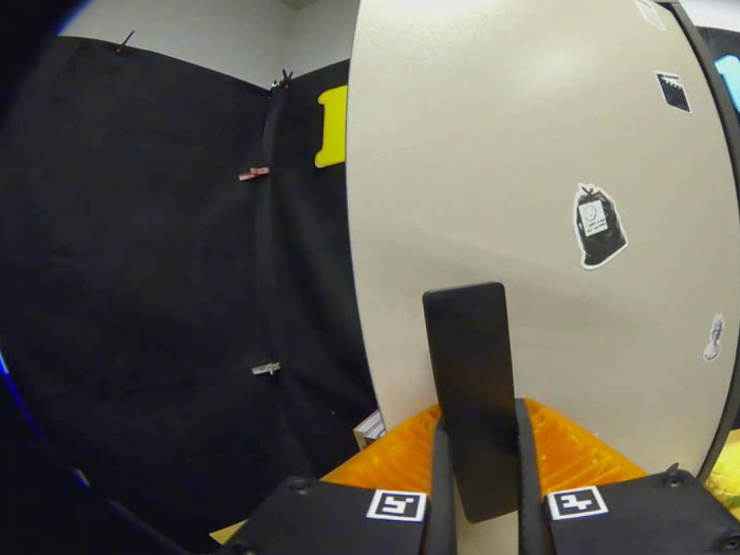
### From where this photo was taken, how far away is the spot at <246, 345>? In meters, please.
0.950 m

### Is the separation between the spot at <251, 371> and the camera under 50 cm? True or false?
false

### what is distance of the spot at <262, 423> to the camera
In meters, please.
0.926 m

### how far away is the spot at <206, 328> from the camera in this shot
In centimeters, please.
87.0 cm

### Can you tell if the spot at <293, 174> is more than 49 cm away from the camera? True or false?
true

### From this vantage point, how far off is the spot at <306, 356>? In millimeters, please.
973 mm

